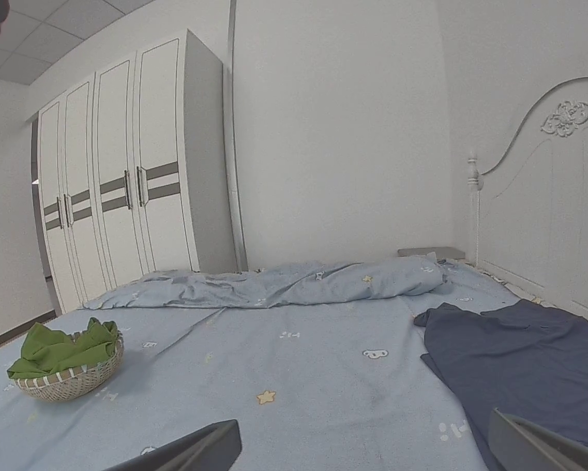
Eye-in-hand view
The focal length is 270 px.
Operator: Is the spot at pixel (494, 168) nearer to the point the photo was taken from than the spot at pixel (276, 333)?
A) Yes
B) No
Robot: B
Operator: Has the spot at pixel (510, 365) got more than 18 centimetres of space between it and the camera?
A) Yes
B) No
Robot: A
Operator: How big is the depth gap between the spot at pixel (473, 252) and the spot at pixel (513, 179)?
A) 37 centimetres
B) 23 centimetres
Robot: A
Operator: Is the spot at pixel (299, 106) nearer the camera than the spot at pixel (455, 383), or is it the reverse?
A) the spot at pixel (299, 106)
B) the spot at pixel (455, 383)
Robot: B
Operator: Distance, the spot at pixel (494, 168) to the spot at pixel (513, 179)?
A) 18 centimetres
B) 13 centimetres
Robot: A
Operator: The spot at pixel (510, 365) and the spot at pixel (276, 333): distance?
A) 212 centimetres
B) 107 centimetres
C) 54 centimetres
Robot: C
Operator: how far is the spot at pixel (455, 383) from the spot at pixel (473, 252) in real life
A) 105 centimetres
B) 59 centimetres
C) 188 centimetres
D) 335 centimetres
Robot: A
